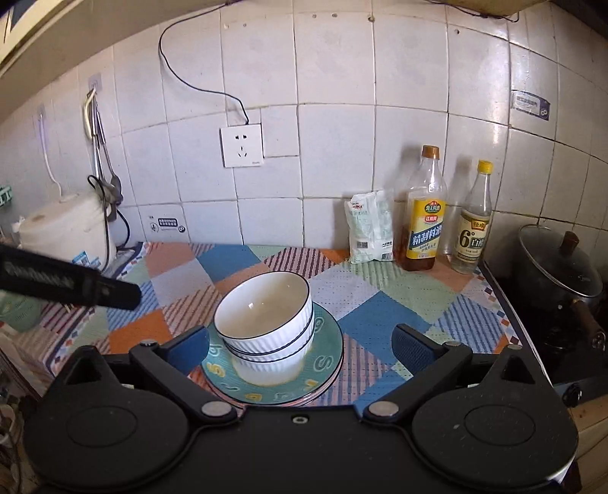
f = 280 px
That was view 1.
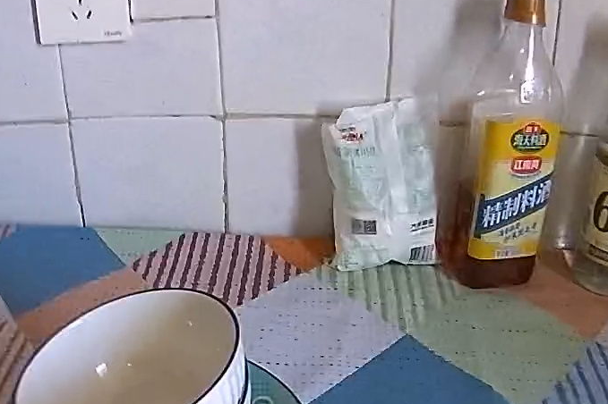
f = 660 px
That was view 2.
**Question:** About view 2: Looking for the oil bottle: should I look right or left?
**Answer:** right

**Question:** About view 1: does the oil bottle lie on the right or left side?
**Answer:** right

